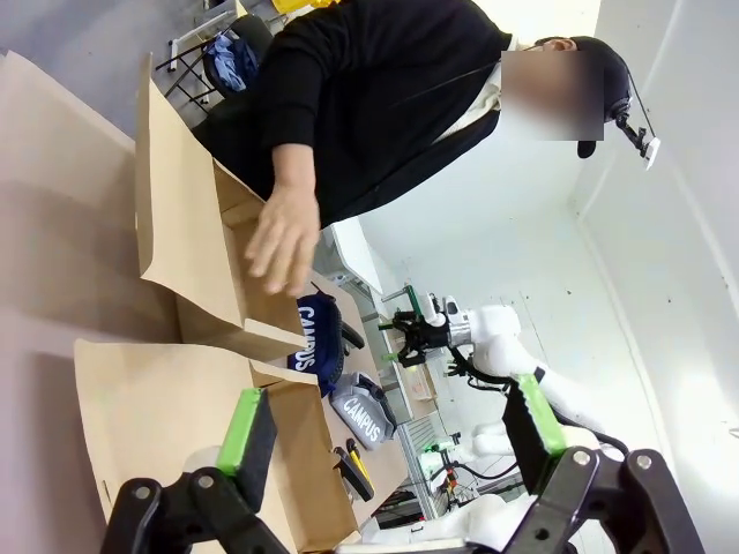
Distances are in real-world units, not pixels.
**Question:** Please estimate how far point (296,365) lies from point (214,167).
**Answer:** Around 0.35 m.

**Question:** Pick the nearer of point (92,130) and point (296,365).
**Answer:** The closer one is point (92,130).

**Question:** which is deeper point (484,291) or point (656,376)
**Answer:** Point (484,291) is the farther one.

